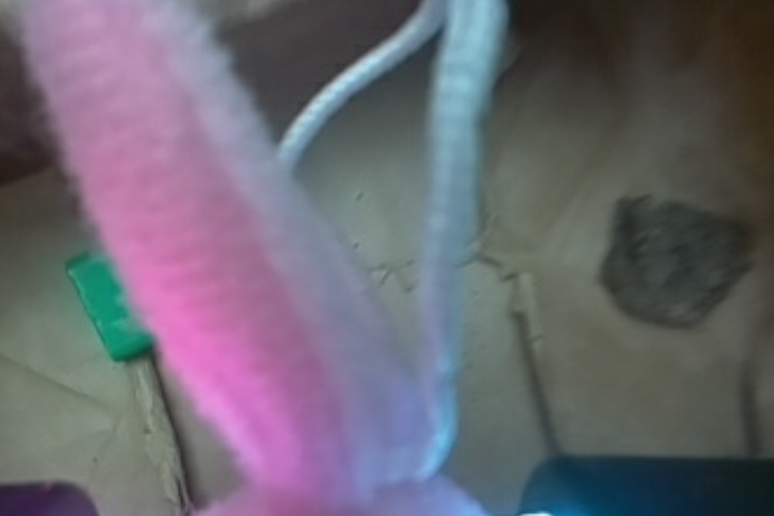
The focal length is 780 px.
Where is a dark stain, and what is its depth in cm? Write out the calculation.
Pixel: (674, 259)
Endpoints: (607, 249), (739, 280)
Size in pixels = √((739 − 607)² + (280 − 249)²) = 136 px
Real size ≈ 3.4 cm
Distance from the camera = focal length × real size ÷ size in pixels = 780 × 3.4 ÷ 136 = 19.5 cm
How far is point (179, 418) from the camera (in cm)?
21.2
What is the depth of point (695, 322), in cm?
20.3
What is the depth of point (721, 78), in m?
0.19
